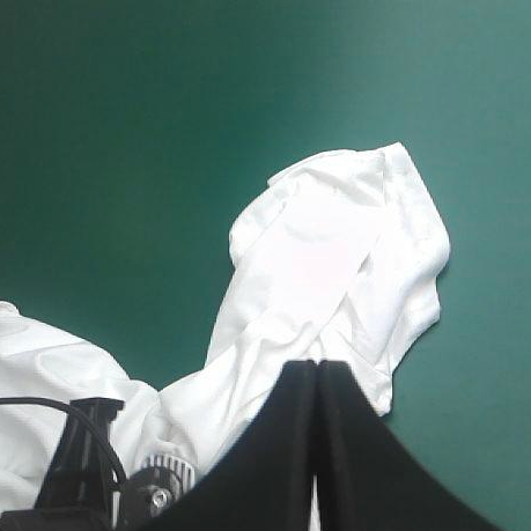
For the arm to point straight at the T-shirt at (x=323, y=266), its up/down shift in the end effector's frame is 9.2 centimetres down.
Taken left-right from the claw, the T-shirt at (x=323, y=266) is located 0.8 centimetres to the right.
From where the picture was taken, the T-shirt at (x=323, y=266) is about 43.5 centimetres away.
